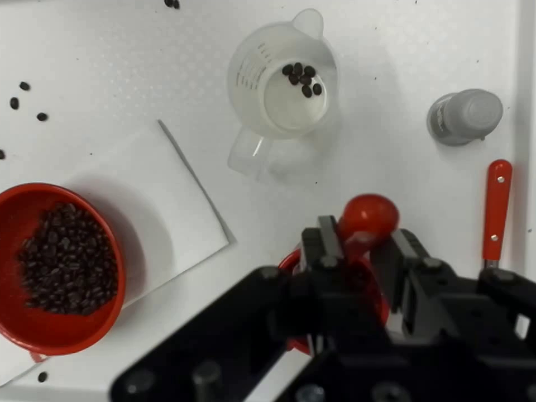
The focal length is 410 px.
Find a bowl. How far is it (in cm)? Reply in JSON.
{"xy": [4, 251], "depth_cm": 39.6}
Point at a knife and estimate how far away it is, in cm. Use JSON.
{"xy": [498, 206], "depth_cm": 34.9}
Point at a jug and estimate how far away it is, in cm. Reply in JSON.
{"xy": [278, 112], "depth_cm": 37.9}
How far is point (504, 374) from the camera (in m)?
0.077
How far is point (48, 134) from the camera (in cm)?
42.1
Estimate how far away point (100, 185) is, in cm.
41.1
